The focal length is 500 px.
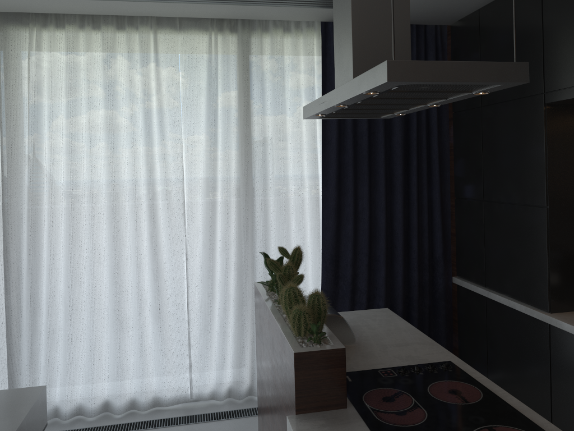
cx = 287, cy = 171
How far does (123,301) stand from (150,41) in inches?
66.8

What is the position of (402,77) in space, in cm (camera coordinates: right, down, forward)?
(32, -26, 138)

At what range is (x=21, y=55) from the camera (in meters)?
3.10

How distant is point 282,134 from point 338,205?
24.4 inches

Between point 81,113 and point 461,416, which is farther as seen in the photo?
point 81,113

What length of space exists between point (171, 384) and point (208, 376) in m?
0.24

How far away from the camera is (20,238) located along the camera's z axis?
3116 mm

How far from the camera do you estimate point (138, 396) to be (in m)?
3.23

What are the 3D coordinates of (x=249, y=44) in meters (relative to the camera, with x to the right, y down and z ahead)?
(-0.25, -0.85, 3.33)

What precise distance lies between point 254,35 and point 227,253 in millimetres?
1489

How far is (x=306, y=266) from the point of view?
3.43 meters

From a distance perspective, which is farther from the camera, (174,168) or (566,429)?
(174,168)

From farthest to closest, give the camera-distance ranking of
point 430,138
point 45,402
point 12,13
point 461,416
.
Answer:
point 430,138 > point 12,13 > point 45,402 > point 461,416

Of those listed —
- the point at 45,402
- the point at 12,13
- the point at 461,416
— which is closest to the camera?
the point at 461,416

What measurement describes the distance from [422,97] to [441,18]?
1891mm

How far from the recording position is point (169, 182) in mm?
3261

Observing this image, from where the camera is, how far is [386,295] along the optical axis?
11.3 feet

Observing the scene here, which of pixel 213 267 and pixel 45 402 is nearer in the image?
pixel 45 402

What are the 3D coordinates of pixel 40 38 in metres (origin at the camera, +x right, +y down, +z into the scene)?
(-1.54, -0.83, 3.10)

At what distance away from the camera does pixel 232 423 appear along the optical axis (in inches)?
120

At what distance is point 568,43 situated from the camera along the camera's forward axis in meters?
2.43

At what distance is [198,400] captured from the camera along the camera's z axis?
336 centimetres

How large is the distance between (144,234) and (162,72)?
3.53ft
